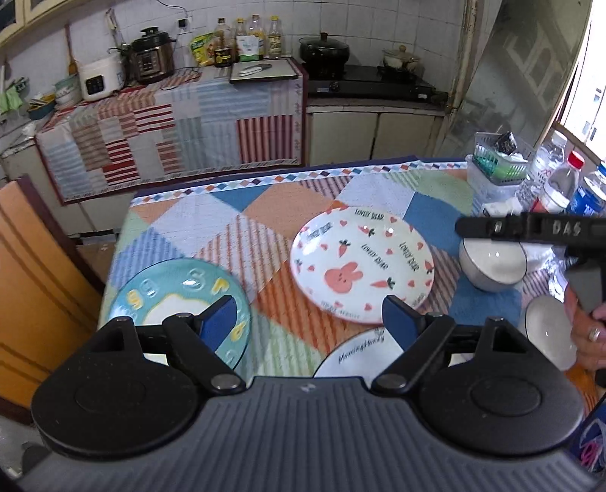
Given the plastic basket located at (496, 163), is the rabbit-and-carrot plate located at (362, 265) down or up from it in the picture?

Down

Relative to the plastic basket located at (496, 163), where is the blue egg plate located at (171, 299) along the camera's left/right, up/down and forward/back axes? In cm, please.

Left: 56.2 centimetres / down: 23.1 centimetres / back: 10.4 centimetres

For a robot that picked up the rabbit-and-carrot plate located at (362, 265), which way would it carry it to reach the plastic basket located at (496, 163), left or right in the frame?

Right

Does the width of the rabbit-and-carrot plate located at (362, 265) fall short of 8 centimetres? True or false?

False

